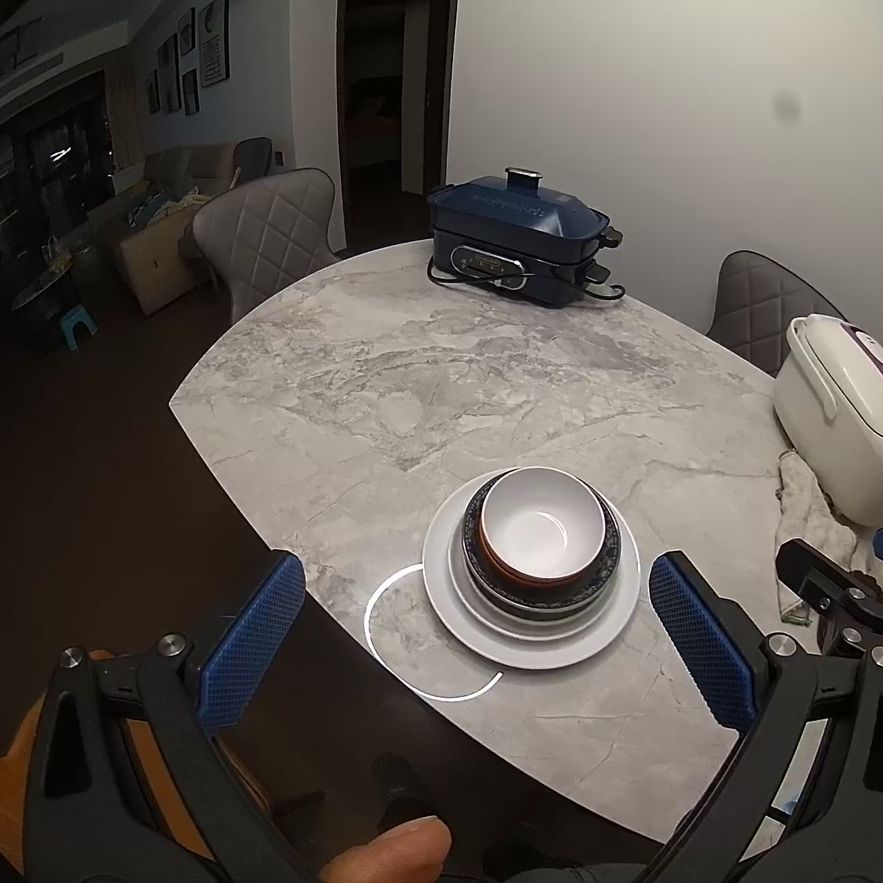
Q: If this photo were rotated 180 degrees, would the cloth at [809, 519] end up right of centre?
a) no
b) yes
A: a
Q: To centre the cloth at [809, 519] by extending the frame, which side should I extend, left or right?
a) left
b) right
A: b
